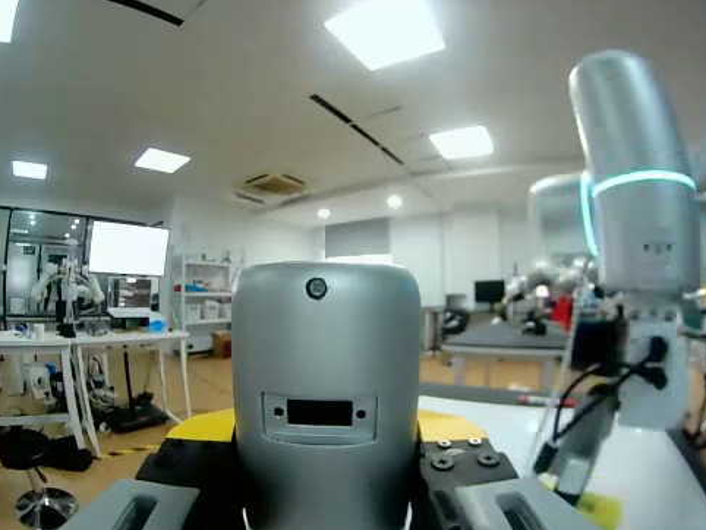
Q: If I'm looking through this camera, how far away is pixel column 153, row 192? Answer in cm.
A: It's roughly 407.8 centimeters from the lens.
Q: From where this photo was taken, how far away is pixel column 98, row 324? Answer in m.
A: About 1.375 meters.
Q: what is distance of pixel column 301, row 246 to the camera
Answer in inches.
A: It's about 239.1 inches away.
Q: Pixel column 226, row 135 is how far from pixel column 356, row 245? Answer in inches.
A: Around 131.3 inches.
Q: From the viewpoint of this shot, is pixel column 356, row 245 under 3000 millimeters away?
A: No.
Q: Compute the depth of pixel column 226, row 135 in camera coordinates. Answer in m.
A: I'd estimate 2.868 meters.
